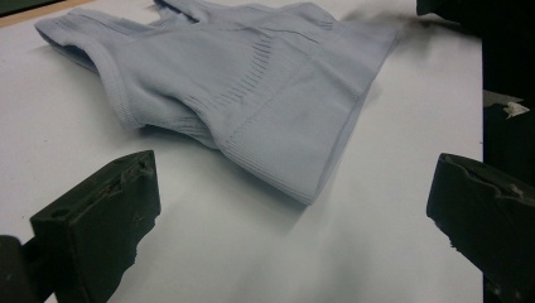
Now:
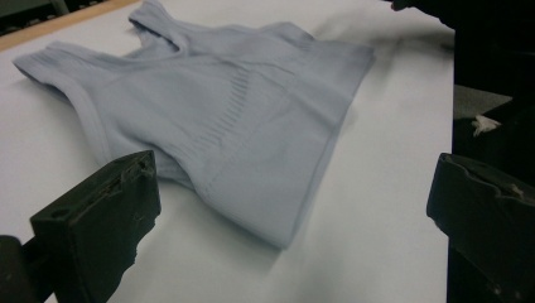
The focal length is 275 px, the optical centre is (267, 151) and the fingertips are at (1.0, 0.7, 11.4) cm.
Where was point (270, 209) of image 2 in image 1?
[294, 164]
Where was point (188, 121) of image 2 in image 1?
[209, 79]
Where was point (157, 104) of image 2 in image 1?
[177, 63]
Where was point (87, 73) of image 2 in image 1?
[107, 35]
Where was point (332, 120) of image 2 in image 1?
[357, 90]
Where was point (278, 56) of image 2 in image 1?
[300, 29]
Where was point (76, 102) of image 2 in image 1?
[96, 58]
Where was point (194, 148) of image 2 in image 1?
[215, 102]
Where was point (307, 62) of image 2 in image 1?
[329, 38]
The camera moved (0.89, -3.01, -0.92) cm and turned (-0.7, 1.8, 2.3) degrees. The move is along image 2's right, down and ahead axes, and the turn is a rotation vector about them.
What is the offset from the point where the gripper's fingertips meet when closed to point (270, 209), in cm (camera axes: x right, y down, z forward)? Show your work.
Same point in image 1: (294, 164)
Lens distortion: small
Corrected for the turn = (294, 164) rotated by (0.7, -1.8, -2.3) degrees = (286, 160)
Shift in y = 160 - 209 = -49 px
Pixels from centre = 160 - 151 = 9 px
Depth = (focal length * move down - pixels from centre * move ahead) / shift = (275 * (-3.01) - 9 * (-0.92)) / (-49) = (-827.75 - (-8.28)) / (-49) = -819.47 / (-49) = 16.7 cm
Right of the camera = (x - centre x) * depth / focal length = (270 - 267) * 16.7 / 275 = 0.2 cm
Down from the camera = (y - centre y) * depth / focal length = (209 - 151) * 16.7 / 275 = 3.5 cm
From the fingertips = (right, down, depth) - fingertips = (0.2, 3.5, 16.7) - (1.0, 0.7, 11.4) = (-0.8, 2.8, 5.3) cm
Would the fingertips close on that exact spot? no
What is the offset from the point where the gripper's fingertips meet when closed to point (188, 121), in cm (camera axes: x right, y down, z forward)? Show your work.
Same point in image 1: (209, 79)
Lens distortion: small
Corrected for the turn = (209, 79) rotated by (0.7, -1.8, -2.3) degrees = (197, 77)
Shift in y = 77 - 121 = -44 px
Pixels from centre = 77 - 151 = -74 px
Depth = (focal length * move down - pixels from centre * move ahead) / shift = (275 * (-3.01) - (-74) * (-0.92)) / (-44) = (-827.75 - 68.08) / (-44) = -895.83 / (-44) = 20.4 cm
Right of the camera = (x - centre x) * depth / focal length = (188 - 267) * 20.4 / 275 = -5.9 cm
Down from the camera = (y - centre y) * depth / focal length = (121 - 151) * 20.4 / 275 = -2.2 cm
From the fingertips = (right, down, depth) - fingertips = (-5.9, -2.2, 20.4) - (1.0, 0.7, 11.4) = (-6.9, -2.9, 9.0) cm
Would the fingertips close on that exact spot? no
